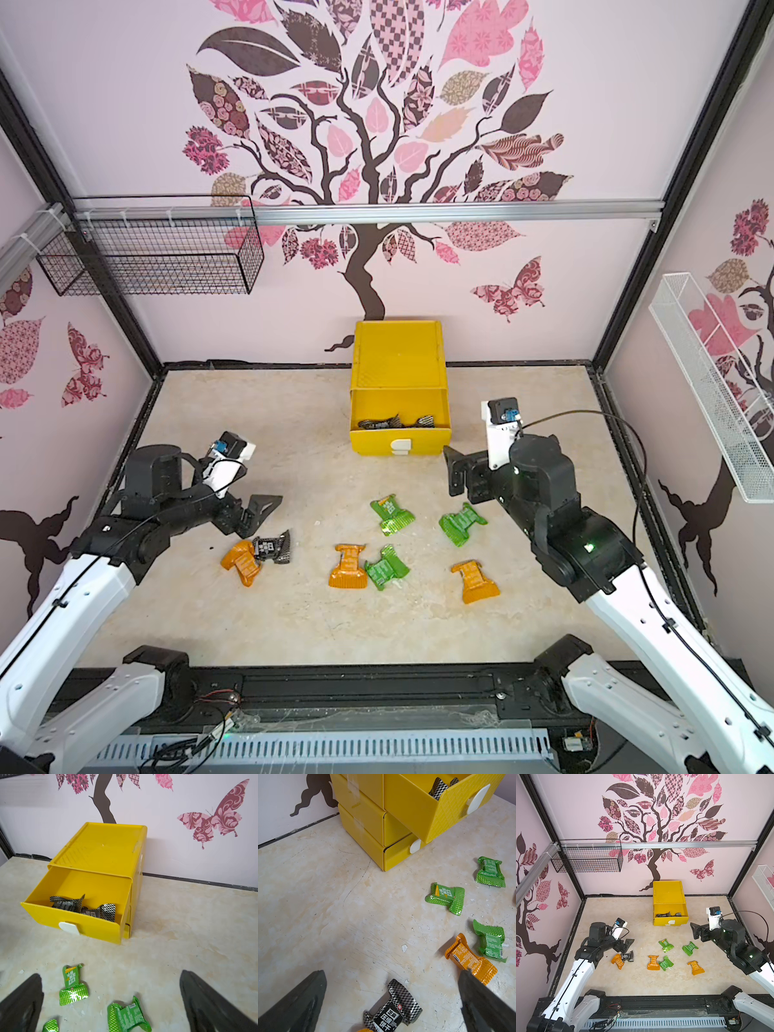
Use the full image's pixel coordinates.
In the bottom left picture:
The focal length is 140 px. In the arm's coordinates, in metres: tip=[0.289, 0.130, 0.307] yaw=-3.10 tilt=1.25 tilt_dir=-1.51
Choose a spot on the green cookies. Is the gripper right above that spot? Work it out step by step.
Green cookies: pixel (126, 1016)
Where the gripper would land: (124, 1030)
Gap right in the image: about 0.006 m
Gap up in the image: about 0.020 m
Image right, in the arm's axes = (cos(yaw), sin(yaw)) = (cos(-3.10), sin(-3.10)) = (-0.999, -0.042)
Image up, in the arm's axes = (-sin(yaw), cos(yaw)) = (0.042, -0.999)
Move = gap right * image right + gap up * image up = 0.006 * (-0.999, -0.042) + 0.020 * (0.042, -0.999) = (-0.005, -0.020) m
New position = tip + move = (0.289, 0.130) + (-0.005, -0.020) = (0.284, 0.110) m
Length of the move = sqrt((-0.005)^2 + (-0.020)^2) = 0.021 m
Lined up (within 0.02 m)? 0.021 >= 0.02, so no
